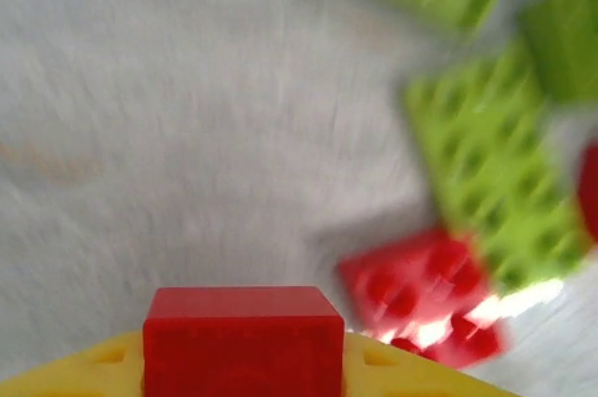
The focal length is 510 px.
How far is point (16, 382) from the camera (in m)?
0.070
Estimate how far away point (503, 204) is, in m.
0.132
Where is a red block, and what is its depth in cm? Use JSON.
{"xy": [244, 361], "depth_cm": 7.6}
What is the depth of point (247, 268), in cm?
14.0
